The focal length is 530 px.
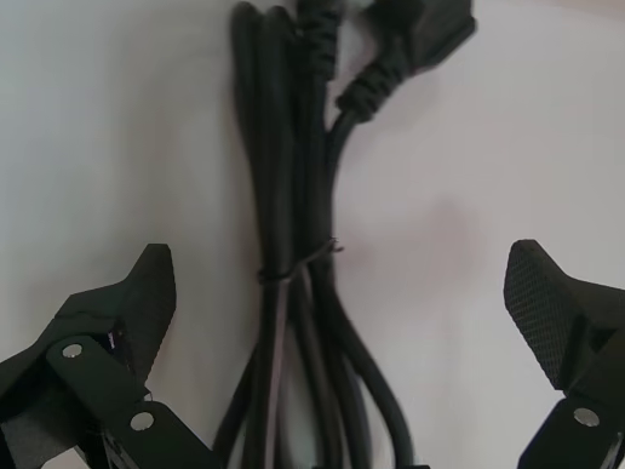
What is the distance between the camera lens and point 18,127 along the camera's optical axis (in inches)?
5.94

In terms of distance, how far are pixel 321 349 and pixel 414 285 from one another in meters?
0.043

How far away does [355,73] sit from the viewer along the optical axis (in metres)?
0.169

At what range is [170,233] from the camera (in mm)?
165

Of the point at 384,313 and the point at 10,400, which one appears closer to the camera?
the point at 10,400

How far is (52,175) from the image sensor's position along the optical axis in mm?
154

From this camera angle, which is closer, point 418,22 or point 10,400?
point 10,400

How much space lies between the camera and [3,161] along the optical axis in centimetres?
15.0

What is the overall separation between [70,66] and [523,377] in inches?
7.34

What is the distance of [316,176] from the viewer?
0.155 meters

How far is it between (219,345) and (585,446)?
11.9 centimetres

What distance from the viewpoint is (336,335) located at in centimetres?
15.9

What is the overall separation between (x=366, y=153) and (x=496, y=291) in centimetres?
7.0

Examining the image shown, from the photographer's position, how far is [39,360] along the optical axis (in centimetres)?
9.8

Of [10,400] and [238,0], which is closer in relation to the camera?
[10,400]

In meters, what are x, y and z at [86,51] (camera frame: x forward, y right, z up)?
(0.156, -0.068, 0.055)

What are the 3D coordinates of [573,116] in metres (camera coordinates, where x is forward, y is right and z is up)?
(0.200, 0.100, 0.045)
